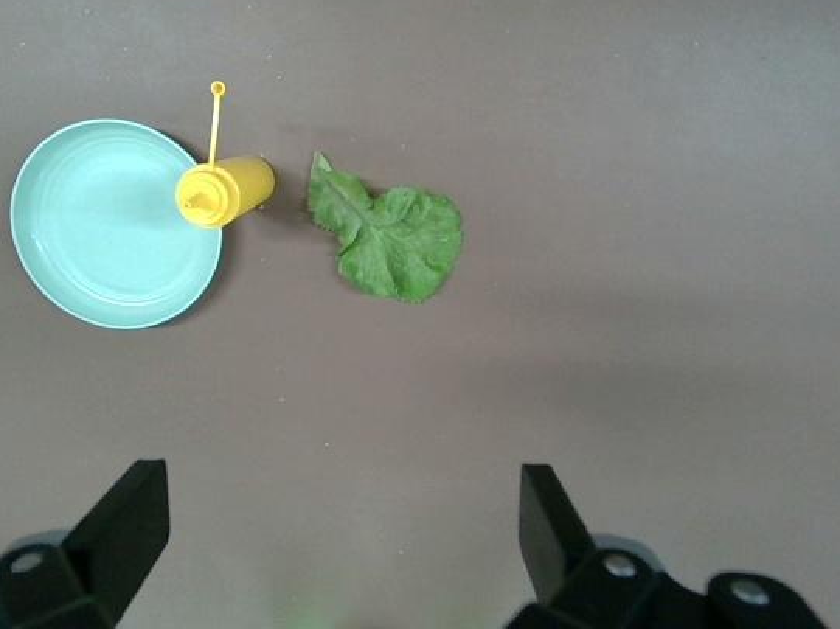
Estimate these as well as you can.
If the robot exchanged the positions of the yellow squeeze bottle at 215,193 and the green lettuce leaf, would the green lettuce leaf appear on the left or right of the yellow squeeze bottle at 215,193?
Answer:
left
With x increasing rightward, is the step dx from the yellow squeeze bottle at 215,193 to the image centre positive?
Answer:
yes
